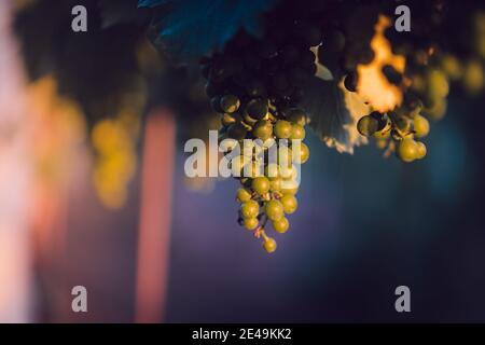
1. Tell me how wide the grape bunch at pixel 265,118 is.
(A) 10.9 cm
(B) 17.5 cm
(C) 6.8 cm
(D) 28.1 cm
C
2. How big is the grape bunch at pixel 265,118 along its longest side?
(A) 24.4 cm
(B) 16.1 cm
B
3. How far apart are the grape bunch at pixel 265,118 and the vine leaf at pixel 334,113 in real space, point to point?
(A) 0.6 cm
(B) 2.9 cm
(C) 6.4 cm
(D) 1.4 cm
C
